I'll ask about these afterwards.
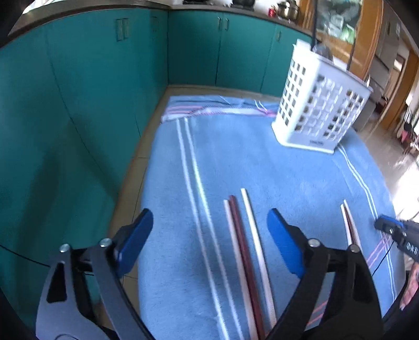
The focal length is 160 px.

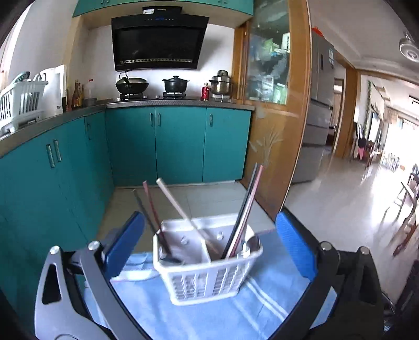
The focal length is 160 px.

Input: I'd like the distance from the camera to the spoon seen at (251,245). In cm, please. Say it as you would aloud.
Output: twenty centimetres
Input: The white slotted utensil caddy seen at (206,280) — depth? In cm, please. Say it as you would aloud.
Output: nineteen centimetres
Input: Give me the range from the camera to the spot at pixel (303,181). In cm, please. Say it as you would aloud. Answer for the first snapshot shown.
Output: twenty centimetres
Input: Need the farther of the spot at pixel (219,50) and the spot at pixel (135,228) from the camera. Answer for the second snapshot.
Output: the spot at pixel (219,50)
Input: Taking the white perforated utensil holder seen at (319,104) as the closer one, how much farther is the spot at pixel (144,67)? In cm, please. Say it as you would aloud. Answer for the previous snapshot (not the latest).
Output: fifty centimetres
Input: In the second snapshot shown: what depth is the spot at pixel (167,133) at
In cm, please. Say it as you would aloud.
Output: one hundred twenty-six centimetres
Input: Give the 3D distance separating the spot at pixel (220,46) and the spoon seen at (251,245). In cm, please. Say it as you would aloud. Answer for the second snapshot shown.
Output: one hundred ninety-seven centimetres
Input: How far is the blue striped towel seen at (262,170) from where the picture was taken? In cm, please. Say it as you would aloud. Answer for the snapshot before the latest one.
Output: twenty centimetres
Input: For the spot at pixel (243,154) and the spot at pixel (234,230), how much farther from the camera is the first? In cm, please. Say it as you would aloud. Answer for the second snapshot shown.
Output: one hundred thirty-one centimetres
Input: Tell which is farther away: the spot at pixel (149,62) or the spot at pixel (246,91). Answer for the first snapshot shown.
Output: the spot at pixel (246,91)
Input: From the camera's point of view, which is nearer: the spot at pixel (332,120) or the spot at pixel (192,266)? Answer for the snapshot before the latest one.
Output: the spot at pixel (192,266)
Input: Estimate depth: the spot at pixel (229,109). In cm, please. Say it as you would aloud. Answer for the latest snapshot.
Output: one hundred thirty-one centimetres
